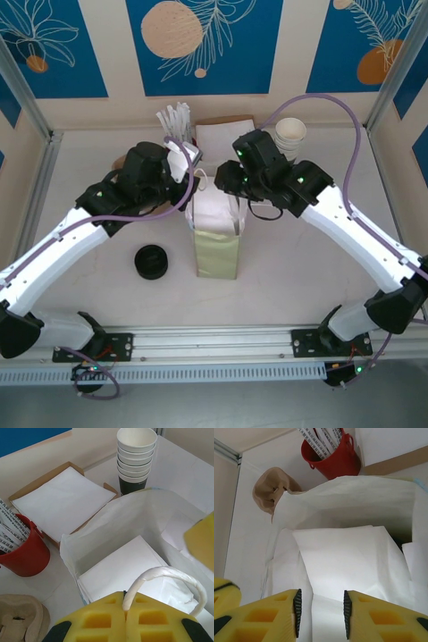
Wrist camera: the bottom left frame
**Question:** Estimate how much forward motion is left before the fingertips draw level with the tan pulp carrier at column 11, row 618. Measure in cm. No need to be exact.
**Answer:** Along the tool axis, the tan pulp carrier at column 11, row 618 sits beyond the tool tip by 14 centimetres.

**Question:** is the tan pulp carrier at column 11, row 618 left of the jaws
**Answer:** Yes.

